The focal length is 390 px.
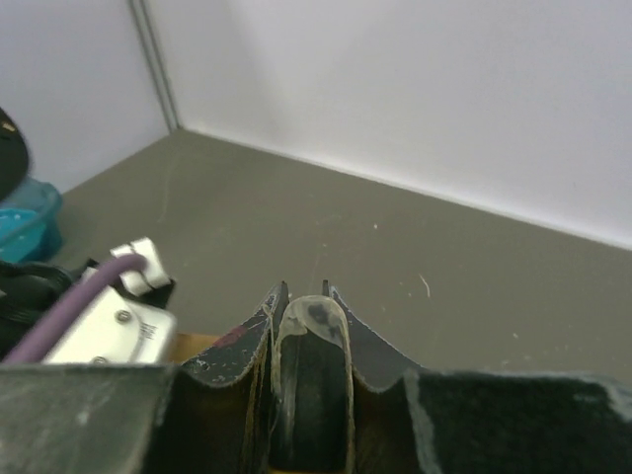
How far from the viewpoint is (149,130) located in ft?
2.966

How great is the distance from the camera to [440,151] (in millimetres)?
648

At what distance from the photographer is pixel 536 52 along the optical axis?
0.498 m

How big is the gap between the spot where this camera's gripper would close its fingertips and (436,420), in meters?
0.116

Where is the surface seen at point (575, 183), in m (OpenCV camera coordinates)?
(0.384, -0.085, 0.567)

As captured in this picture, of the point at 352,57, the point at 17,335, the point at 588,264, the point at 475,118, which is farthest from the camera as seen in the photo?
the point at 352,57

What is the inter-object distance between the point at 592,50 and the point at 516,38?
0.089 metres

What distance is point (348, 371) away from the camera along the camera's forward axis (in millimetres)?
80

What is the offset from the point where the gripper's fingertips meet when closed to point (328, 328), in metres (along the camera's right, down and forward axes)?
(0.007, 0.004, -0.042)

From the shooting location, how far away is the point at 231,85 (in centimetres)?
79.8

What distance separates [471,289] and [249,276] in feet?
0.988

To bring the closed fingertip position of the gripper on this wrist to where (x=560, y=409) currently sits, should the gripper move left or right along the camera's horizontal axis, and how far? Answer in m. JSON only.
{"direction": "right", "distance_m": 0.025}

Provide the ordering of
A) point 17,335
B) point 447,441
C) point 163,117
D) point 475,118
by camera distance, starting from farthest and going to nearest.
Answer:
point 163,117
point 475,118
point 17,335
point 447,441

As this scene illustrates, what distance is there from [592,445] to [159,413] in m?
0.035

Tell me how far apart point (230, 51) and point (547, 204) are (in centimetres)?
63.3

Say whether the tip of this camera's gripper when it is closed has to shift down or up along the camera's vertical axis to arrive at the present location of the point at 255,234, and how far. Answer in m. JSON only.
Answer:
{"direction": "up", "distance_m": 0.029}

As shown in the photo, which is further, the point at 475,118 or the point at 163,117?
the point at 163,117

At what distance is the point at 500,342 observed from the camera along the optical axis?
44.9 cm

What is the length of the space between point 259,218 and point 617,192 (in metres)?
0.534

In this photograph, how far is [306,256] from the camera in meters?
0.571

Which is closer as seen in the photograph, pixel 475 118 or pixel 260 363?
pixel 260 363

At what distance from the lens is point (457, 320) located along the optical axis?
1.556ft

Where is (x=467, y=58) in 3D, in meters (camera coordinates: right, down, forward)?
(0.215, -0.257, 0.544)

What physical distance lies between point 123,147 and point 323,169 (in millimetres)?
463

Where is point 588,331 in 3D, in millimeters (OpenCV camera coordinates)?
(324, 109, 456)

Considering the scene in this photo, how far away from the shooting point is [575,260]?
1.788 ft
